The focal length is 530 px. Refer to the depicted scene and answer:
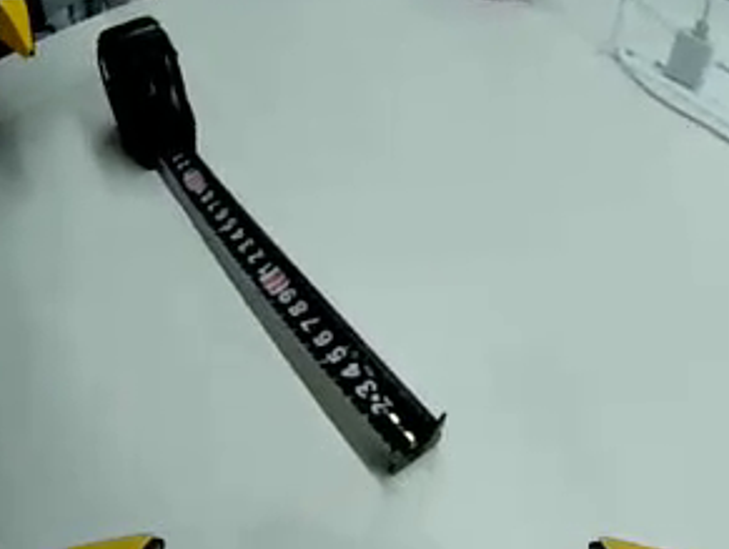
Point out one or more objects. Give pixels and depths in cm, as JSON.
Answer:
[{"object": "blade", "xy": [296, 329], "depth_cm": 22.3}]

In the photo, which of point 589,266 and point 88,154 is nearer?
point 589,266

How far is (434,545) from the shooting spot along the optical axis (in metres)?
0.17

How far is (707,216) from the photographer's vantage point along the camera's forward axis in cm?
27.4

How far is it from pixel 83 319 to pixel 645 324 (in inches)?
10.62

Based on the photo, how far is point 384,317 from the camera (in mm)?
233

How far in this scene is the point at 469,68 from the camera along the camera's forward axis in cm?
37.9

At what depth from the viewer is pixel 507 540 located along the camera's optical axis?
0.17m

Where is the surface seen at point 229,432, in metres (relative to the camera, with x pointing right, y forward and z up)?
(-0.053, 0.197, -0.062)

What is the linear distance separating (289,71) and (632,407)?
1.061 feet

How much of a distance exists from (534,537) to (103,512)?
6.36 inches

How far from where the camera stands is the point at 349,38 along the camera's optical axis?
0.41 m

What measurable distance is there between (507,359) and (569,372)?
1.11 inches

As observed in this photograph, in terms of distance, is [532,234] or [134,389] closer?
[134,389]

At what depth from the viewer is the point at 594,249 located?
0.26 m

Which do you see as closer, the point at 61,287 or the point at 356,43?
the point at 61,287

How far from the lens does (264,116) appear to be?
1.106 feet

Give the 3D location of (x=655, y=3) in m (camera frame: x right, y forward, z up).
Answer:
(0.358, 0.524, 0.337)
